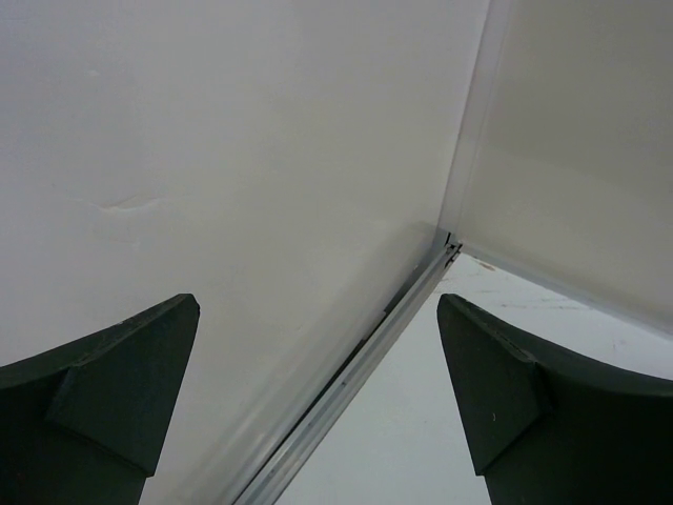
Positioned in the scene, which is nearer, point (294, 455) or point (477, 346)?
point (477, 346)

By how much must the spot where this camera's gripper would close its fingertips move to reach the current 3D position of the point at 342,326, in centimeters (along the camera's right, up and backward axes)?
(1.1, -9.0, -49.1)

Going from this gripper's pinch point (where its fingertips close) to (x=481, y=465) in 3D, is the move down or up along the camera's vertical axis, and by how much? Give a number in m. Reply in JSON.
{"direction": "down", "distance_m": 0.040}

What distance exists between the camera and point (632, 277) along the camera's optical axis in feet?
2.218

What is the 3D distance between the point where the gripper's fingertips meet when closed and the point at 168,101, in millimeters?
155

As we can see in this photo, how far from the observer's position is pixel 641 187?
58.8 centimetres

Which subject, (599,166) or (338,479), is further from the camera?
(599,166)

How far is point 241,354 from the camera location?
1.346ft

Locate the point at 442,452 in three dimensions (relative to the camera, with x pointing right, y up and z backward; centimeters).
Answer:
(13.8, -26.0, -54.7)

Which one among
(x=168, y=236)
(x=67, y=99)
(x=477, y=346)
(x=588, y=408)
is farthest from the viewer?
(x=168, y=236)

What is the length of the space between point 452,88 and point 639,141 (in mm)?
264

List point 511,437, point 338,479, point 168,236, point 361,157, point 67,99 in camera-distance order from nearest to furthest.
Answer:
point 511,437, point 67,99, point 168,236, point 361,157, point 338,479

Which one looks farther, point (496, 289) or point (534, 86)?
point (496, 289)

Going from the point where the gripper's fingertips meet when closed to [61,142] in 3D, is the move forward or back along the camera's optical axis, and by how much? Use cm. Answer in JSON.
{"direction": "forward", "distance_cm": 3.8}

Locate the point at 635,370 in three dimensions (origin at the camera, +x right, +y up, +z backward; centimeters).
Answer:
(45.7, -17.3, -62.6)

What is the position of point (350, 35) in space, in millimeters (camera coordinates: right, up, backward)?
(10, 187, -343)

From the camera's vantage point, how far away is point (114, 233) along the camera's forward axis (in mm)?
230

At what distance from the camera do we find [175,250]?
275mm

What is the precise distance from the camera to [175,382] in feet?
0.413

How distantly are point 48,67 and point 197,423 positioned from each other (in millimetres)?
331

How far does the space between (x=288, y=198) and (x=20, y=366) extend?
0.295 meters

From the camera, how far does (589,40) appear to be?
52.4 cm

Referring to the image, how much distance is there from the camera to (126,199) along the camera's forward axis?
22.8 centimetres

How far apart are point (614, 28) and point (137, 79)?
566mm

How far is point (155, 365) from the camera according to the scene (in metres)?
0.110

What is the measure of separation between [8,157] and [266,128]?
0.538 ft

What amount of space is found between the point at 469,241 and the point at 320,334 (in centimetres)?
42.6
